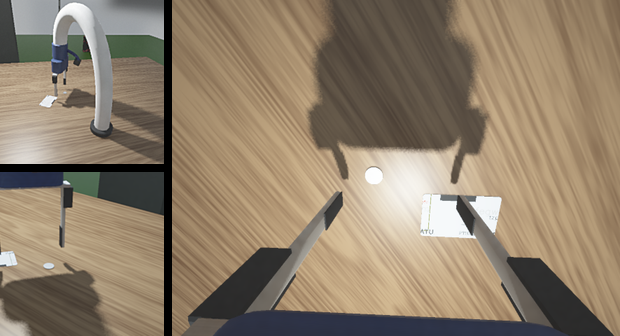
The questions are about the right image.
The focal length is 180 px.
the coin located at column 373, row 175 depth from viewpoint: 20 centimetres
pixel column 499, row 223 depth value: 21 centimetres
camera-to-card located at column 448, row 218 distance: 21 centimetres
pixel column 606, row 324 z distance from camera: 24 centimetres
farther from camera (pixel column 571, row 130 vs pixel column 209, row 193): Pixel column 209, row 193
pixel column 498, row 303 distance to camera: 24 centimetres
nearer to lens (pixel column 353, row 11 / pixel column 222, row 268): Pixel column 353, row 11
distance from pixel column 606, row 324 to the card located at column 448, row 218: 27 centimetres
